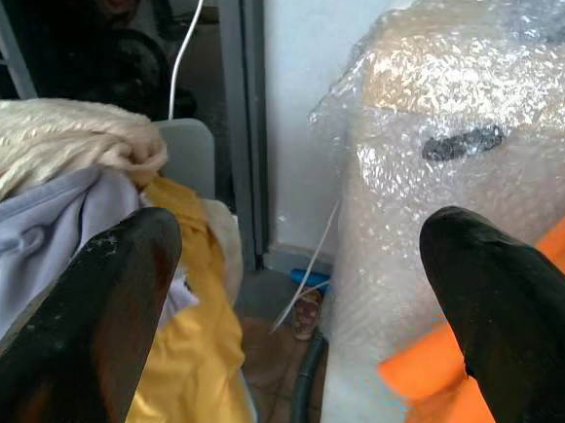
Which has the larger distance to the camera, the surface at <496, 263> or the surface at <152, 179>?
surface at <152, 179>
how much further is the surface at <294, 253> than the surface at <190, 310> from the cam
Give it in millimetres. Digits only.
780
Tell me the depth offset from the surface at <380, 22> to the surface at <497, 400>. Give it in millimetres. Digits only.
-213
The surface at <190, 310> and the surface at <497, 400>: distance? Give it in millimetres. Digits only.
264
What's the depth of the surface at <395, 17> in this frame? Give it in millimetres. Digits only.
275
